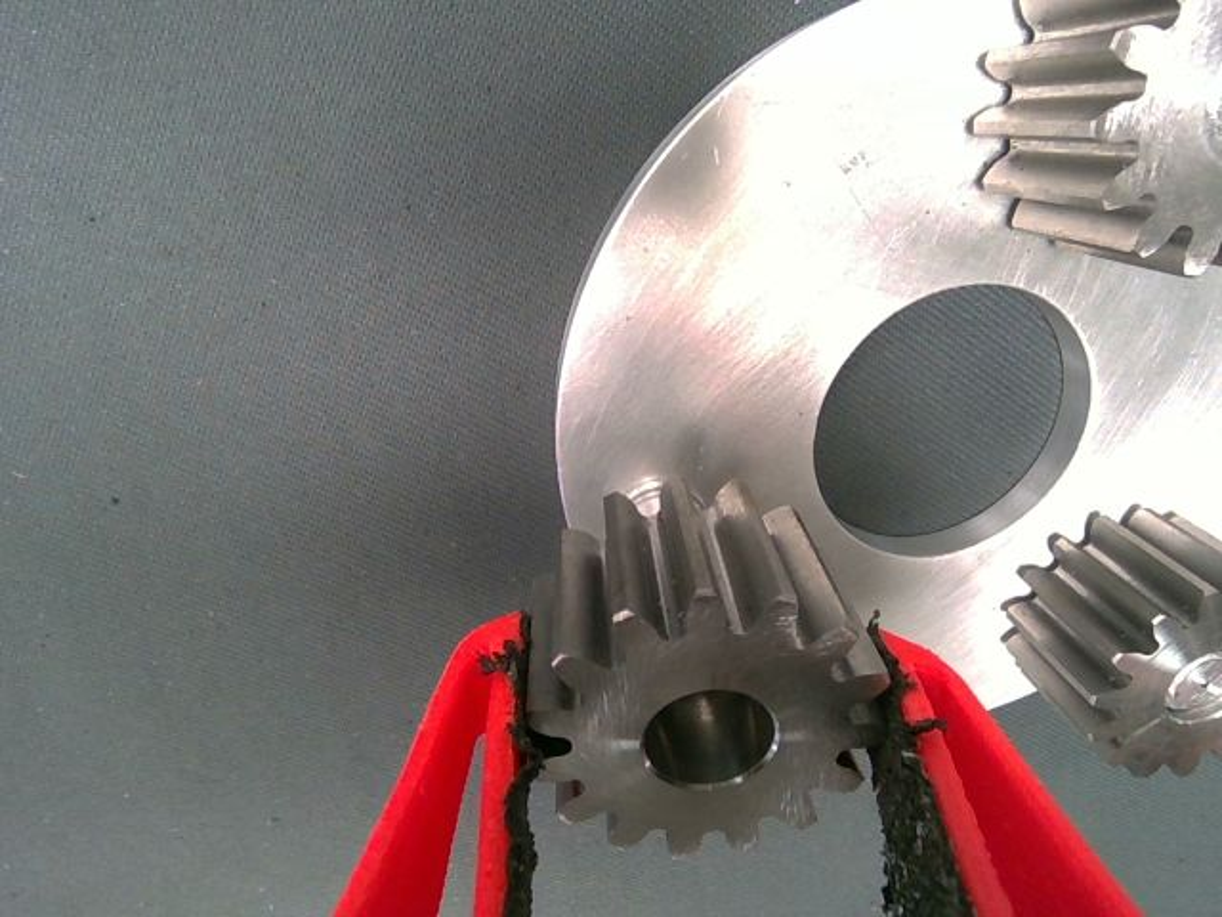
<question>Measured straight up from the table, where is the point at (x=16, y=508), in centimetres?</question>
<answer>0.0 cm.</answer>
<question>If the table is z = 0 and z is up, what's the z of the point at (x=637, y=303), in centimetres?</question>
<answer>1.5 cm.</answer>
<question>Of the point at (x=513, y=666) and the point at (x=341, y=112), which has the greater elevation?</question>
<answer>The point at (x=513, y=666).</answer>
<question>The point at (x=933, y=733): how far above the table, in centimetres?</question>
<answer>6.9 cm.</answer>
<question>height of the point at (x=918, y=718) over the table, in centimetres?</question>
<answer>6.7 cm.</answer>
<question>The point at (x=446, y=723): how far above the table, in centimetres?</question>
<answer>6.3 cm.</answer>
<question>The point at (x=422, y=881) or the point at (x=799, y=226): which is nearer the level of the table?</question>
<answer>The point at (x=799, y=226).</answer>
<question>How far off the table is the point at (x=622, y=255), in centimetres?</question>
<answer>1.6 cm.</answer>
